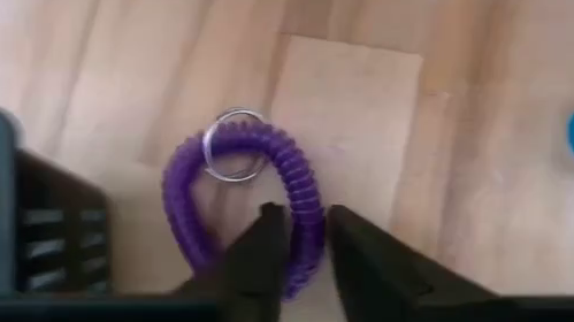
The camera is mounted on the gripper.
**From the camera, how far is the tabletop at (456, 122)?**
about 10.9 centimeters

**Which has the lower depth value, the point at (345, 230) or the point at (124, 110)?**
the point at (345, 230)

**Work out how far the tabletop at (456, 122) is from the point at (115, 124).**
about 10.8 centimeters

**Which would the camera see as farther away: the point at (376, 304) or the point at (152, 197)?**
the point at (152, 197)

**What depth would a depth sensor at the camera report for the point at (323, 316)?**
about 10.8 centimeters

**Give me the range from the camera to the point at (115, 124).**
about 12.4 centimeters

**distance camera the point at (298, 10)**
about 11.9 centimeters

